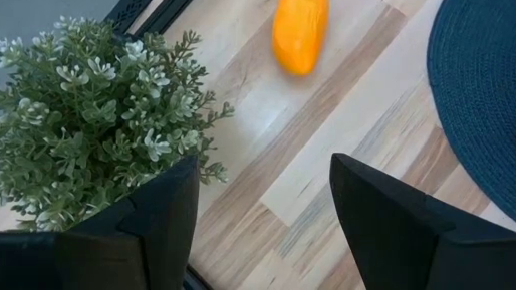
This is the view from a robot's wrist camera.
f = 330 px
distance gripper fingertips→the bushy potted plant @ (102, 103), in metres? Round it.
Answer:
0.13 m
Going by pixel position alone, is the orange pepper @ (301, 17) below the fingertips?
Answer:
no
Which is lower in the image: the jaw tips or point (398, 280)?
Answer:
point (398, 280)
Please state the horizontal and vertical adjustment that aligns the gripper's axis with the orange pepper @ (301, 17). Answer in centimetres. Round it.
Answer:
6 cm to the right; 3 cm up
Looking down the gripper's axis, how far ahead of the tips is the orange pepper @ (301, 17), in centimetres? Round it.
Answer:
26 cm
